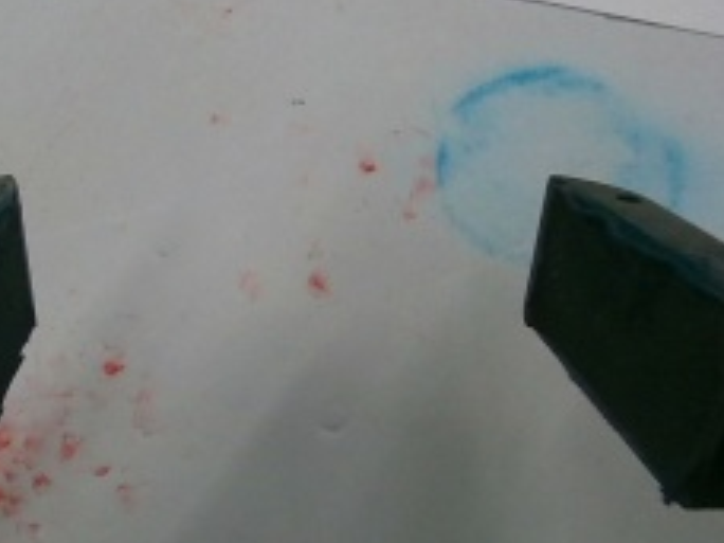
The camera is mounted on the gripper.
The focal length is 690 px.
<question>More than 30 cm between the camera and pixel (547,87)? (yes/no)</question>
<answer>no</answer>
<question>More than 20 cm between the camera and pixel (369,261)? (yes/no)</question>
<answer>no</answer>
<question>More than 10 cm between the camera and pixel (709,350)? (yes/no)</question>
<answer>no</answer>
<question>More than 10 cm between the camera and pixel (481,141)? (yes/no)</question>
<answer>yes</answer>
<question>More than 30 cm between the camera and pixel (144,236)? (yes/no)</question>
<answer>no</answer>
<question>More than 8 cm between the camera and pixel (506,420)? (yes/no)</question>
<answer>yes</answer>
